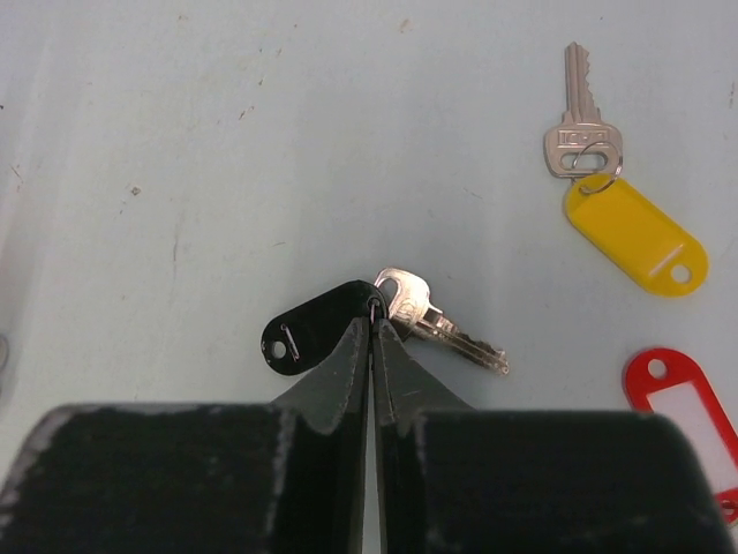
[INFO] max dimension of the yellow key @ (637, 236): 49 millimeters
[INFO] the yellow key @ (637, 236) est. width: 22 millimeters
